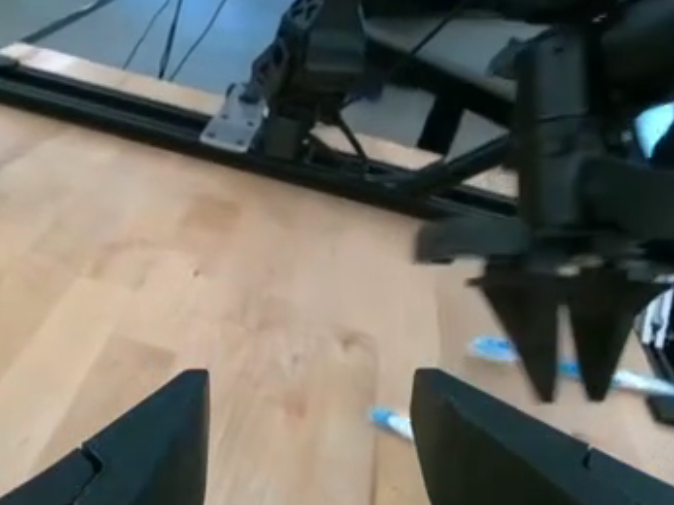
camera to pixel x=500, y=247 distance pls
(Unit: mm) about 328 mm
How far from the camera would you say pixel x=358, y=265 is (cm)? about 56.8 cm
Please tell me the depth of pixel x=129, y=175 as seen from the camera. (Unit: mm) about 589 mm
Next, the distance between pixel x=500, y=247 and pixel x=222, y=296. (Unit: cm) about 23.0 cm
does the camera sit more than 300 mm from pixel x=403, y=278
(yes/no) yes
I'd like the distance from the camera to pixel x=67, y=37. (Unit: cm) about 298.2 cm
